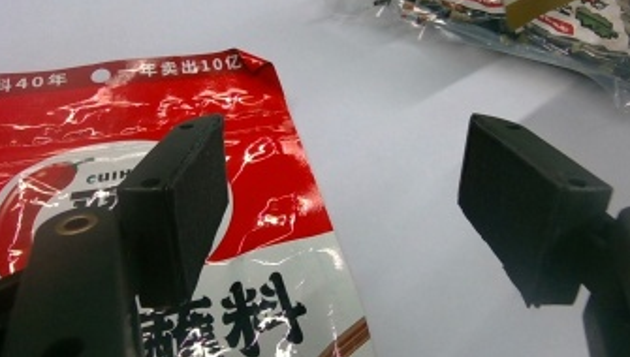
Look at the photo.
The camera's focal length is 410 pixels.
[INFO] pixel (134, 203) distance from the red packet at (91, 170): 10.2 centimeters
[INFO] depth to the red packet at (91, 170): 16.0 centimeters
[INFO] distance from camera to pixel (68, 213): 7.8 centimeters
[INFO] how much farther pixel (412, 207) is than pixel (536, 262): 10.0 centimeters
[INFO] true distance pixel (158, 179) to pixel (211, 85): 12.2 centimeters
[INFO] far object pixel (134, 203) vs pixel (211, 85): Pixel (211, 85)
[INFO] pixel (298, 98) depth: 20.6 centimeters
